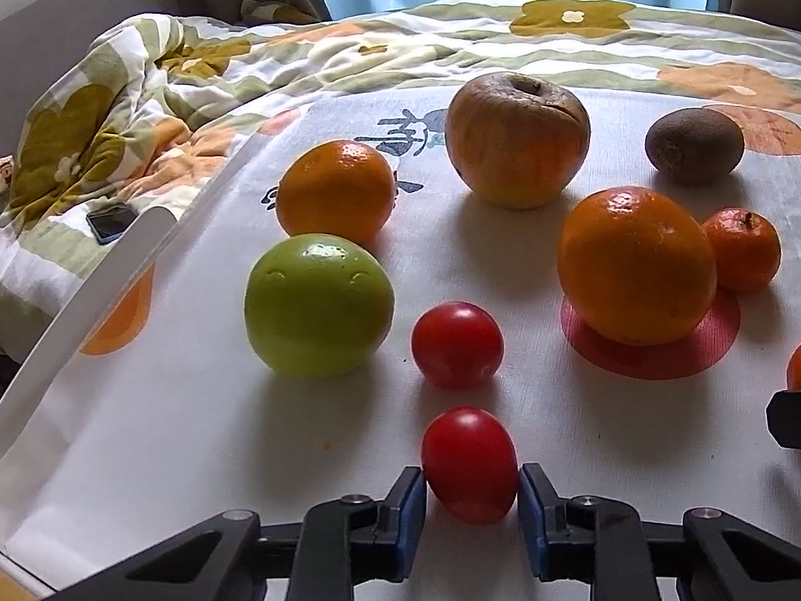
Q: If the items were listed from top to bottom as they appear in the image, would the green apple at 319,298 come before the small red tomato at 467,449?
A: yes
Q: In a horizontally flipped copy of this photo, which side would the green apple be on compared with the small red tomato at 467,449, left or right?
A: right
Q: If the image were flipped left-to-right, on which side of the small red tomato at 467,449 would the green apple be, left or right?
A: right
